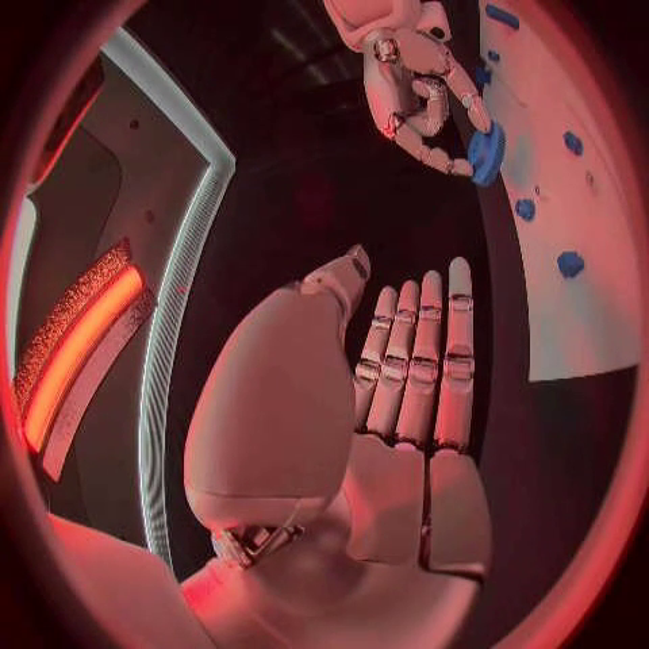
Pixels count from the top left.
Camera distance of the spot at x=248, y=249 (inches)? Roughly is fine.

36

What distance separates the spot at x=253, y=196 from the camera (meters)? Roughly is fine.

1.06

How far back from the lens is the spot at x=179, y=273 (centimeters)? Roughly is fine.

104

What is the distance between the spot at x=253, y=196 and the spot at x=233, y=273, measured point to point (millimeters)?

481

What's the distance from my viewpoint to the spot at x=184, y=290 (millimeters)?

1058

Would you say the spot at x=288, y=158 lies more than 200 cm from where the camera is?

Nope

